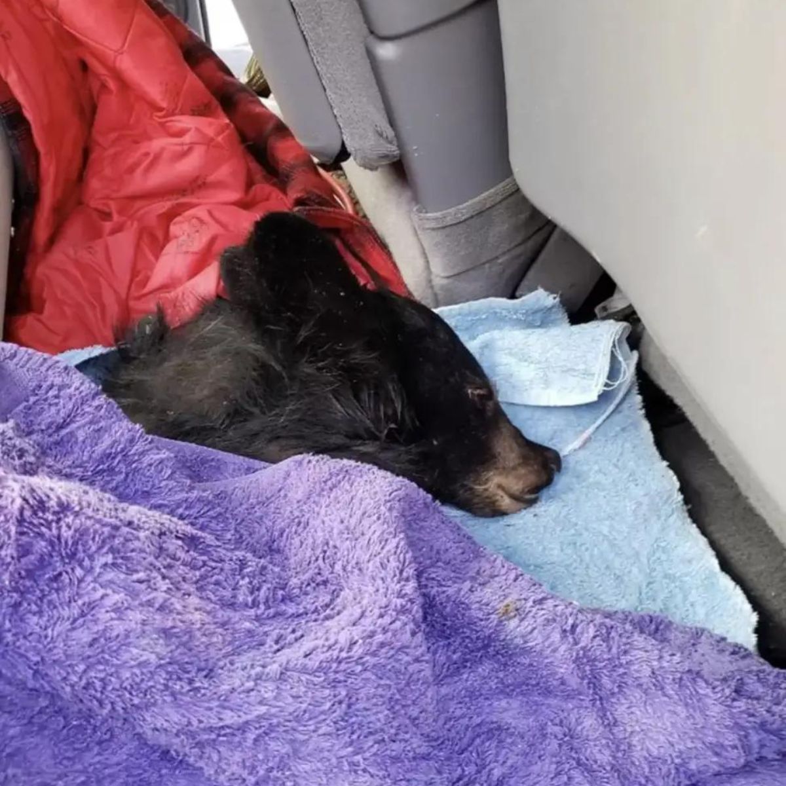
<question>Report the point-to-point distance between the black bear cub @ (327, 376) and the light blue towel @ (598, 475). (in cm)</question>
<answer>24.7</answer>
